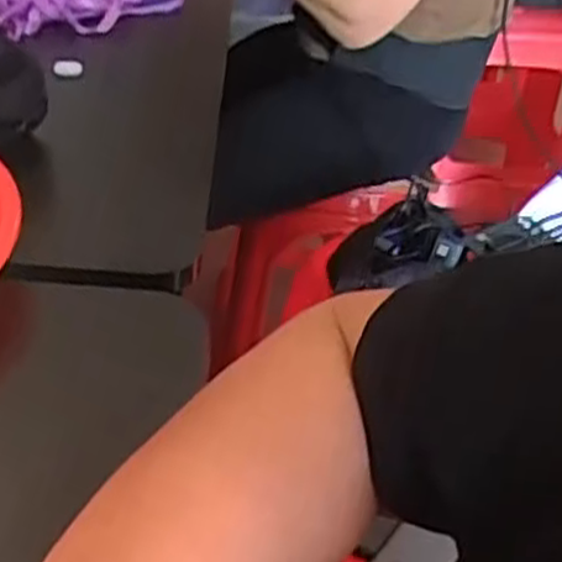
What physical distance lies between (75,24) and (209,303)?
632mm

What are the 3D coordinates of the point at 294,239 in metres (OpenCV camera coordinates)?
(0.018, -0.059, 1.295)

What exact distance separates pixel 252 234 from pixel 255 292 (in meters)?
0.140

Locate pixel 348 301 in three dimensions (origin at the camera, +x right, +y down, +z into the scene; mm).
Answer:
(27, 9, 359)

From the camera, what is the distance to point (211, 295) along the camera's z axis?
52.63 inches

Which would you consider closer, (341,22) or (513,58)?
(341,22)

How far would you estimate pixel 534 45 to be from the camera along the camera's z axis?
178.5 cm

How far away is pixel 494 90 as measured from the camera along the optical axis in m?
1.931

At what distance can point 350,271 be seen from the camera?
38.58 inches

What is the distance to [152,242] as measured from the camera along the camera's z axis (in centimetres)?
105.7

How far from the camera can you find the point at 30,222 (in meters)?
0.683

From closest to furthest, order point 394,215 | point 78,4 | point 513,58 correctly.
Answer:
point 78,4 < point 394,215 < point 513,58

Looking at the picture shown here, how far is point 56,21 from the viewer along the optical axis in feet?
2.525

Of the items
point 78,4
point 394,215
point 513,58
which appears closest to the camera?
point 78,4

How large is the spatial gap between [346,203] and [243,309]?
245 millimetres

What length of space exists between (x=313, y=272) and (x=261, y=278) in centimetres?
34.4

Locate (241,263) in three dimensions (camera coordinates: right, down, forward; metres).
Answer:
(-0.060, -0.024, 1.309)

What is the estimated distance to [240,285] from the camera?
1.339 meters

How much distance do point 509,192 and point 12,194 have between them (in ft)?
4.801

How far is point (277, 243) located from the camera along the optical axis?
129.2 cm

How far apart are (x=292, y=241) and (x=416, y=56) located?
0.314 meters

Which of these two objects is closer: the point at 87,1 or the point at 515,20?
the point at 87,1
